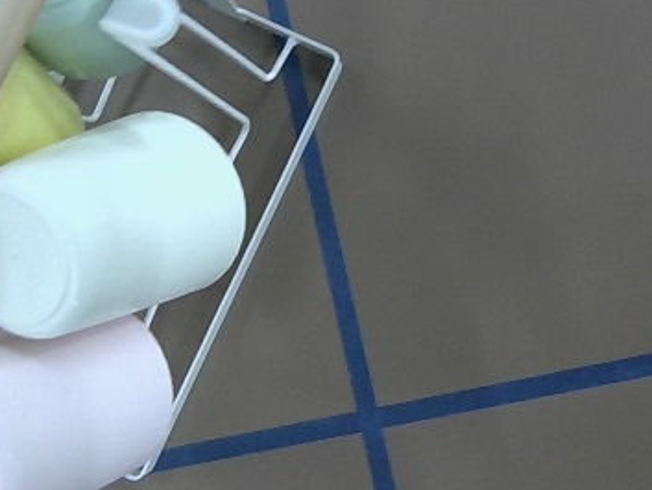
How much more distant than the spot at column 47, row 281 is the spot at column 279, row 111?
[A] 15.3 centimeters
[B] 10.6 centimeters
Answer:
[A] 15.3 centimeters
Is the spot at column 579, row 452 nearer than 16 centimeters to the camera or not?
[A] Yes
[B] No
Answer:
[B] No
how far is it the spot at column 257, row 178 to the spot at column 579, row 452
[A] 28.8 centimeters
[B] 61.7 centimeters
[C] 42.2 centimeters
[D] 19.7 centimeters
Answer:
[D] 19.7 centimeters
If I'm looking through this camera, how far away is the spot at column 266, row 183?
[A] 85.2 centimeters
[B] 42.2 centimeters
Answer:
[B] 42.2 centimeters
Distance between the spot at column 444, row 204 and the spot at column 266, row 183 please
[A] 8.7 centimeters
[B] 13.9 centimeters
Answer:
[A] 8.7 centimeters
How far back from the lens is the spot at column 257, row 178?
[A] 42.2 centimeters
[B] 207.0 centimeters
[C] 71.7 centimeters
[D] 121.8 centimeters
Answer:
[A] 42.2 centimeters
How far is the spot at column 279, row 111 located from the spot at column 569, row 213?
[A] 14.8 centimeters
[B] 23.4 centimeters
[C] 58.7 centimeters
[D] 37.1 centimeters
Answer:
[A] 14.8 centimeters
